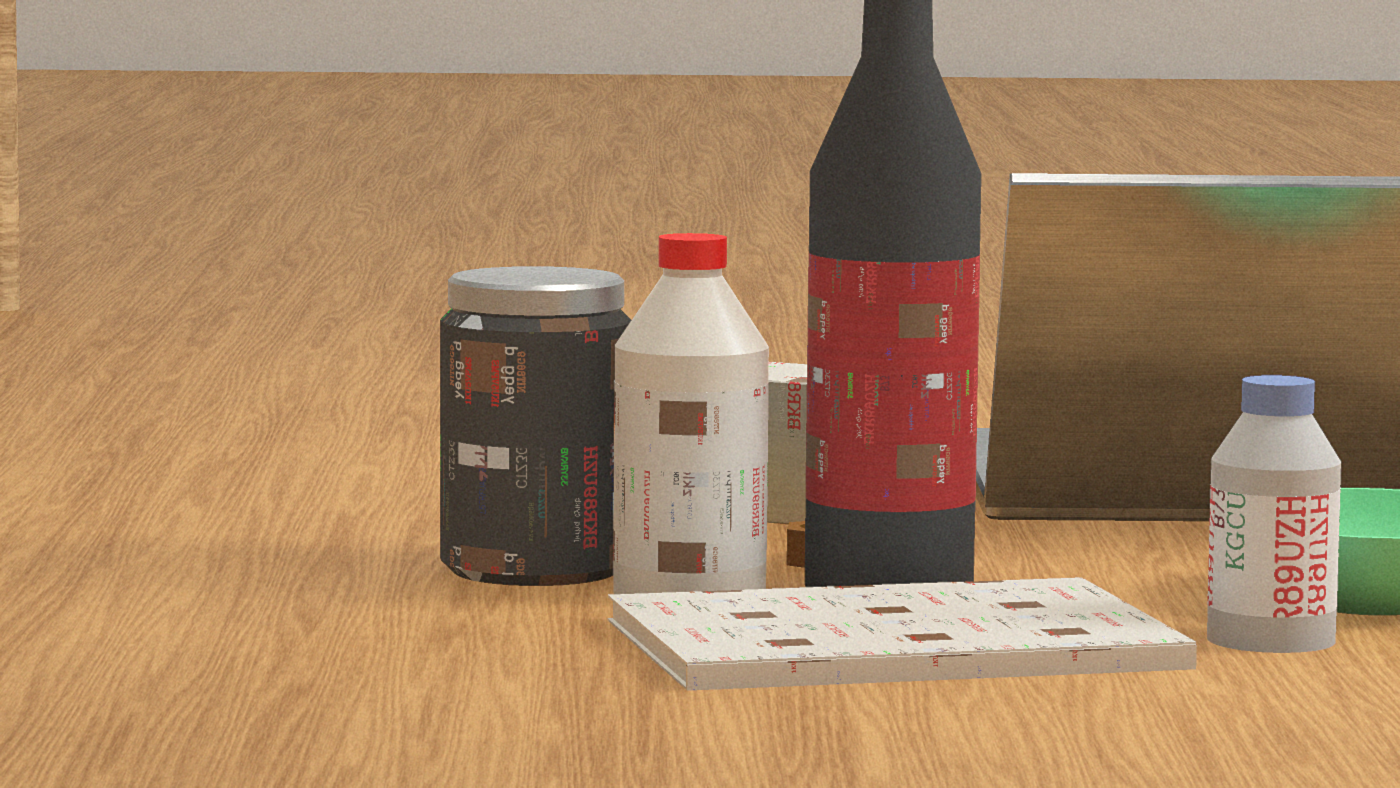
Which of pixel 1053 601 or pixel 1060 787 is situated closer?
pixel 1060 787

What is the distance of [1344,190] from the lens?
6.492ft

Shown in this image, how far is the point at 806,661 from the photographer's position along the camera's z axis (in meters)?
1.725

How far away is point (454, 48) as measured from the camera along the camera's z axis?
17.132 feet

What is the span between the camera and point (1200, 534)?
6.825 ft

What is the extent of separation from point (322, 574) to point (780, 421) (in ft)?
0.849

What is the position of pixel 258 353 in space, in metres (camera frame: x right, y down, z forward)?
(-0.275, -0.025, 2.695)

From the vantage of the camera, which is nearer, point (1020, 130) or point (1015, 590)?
point (1015, 590)

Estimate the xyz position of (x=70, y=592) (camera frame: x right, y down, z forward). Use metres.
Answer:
(-0.277, 0.087, 1.907)

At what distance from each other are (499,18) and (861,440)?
11.052ft

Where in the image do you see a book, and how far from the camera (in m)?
[896,633], 1.776 m

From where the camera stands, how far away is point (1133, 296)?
2.021 metres

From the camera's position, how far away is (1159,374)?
6.740ft

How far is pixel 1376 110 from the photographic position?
4.767 meters

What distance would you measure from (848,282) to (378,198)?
1.826 meters

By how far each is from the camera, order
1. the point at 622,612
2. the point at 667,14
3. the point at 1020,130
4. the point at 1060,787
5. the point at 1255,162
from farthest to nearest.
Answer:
1. the point at 667,14
2. the point at 1020,130
3. the point at 1255,162
4. the point at 622,612
5. the point at 1060,787

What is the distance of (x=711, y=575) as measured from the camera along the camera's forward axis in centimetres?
188.6

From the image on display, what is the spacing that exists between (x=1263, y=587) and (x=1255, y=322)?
263 millimetres
